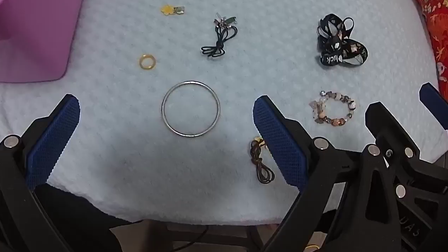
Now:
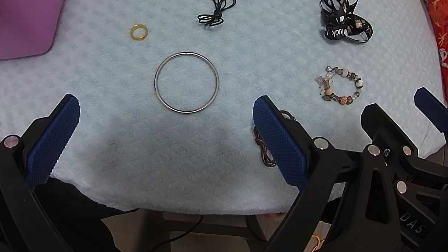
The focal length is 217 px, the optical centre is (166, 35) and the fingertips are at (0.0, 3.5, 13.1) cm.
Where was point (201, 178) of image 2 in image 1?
[203, 193]
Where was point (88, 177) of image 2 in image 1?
[102, 192]
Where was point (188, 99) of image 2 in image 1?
[192, 125]
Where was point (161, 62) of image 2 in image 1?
[168, 90]
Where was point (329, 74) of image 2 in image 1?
[323, 98]
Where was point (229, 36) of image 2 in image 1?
[230, 66]
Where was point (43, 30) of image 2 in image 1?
[57, 58]
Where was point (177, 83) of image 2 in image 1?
[182, 110]
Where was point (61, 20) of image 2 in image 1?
[74, 47]
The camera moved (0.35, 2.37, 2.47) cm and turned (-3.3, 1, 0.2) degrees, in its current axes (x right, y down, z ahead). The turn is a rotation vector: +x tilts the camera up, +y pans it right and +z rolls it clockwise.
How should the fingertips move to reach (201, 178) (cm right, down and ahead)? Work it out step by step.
Match in image 1: (203, 193)
Lens distortion: too large to triangulate
Depth ≈ 18.5 cm
Right of the camera ≈ 3.5 cm
Down from the camera ≈ 14.5 cm
From the fingertips = (right, down, depth) - fingertips = (3.5, 14.5, 18.5) - (0.0, 3.5, 13.1) = (3.5, 11.0, 5.4) cm
If I closed now, would that point be between the fingertips? no
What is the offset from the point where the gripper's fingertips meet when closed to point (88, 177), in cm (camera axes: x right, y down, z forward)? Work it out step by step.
Match in image 1: (102, 192)
Lens distortion: large, but it mostly cancels out here
Without the rotation = (102, 192) rotated by (3.3, -1, -0.2) degrees = (101, 175)
Disparity in x = 101 - 88 = 13 px
Pixels from centre = 101 - 166 = -65 px
Depth = (focal length · move right - pixels from centre · move ahead) / disparity = (217 · 0.35 - (-65) · 2.47) / 13 = (75.95 - (-160.55)) / 13 = 236.5 / 13 = 18.2 cm
Right of the camera ≈ -8.2 cm
Down from the camera ≈ 14.8 cm
From the fingertips = (right, down, depth) - fingertips = (-8.2, 14.8, 18.2) - (0.0, 3.5, 13.1) = (-8.2, 11.3, 5.1) cm
If I closed now, would that point be between the fingertips? no
